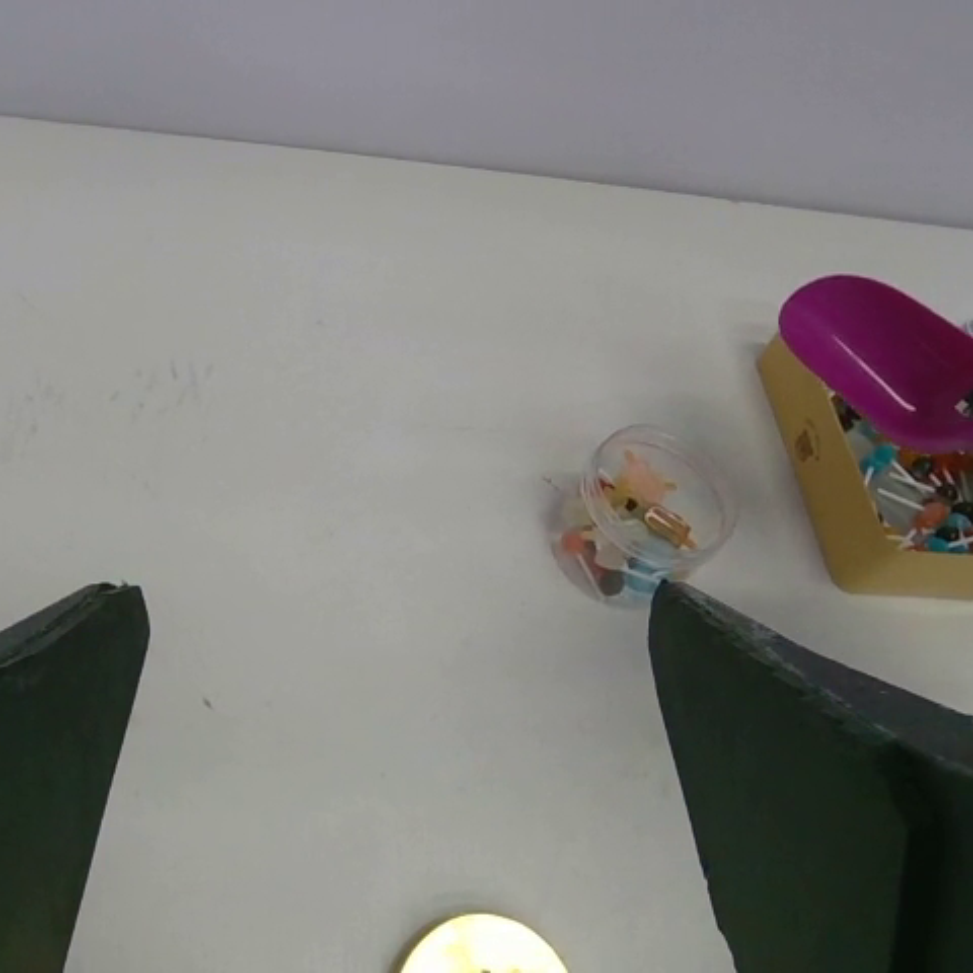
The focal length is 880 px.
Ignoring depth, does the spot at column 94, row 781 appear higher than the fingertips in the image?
no
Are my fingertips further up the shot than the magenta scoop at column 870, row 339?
no
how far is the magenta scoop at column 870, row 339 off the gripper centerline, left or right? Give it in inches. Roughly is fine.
right 9 inches
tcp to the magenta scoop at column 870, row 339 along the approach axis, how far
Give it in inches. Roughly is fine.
~10 inches
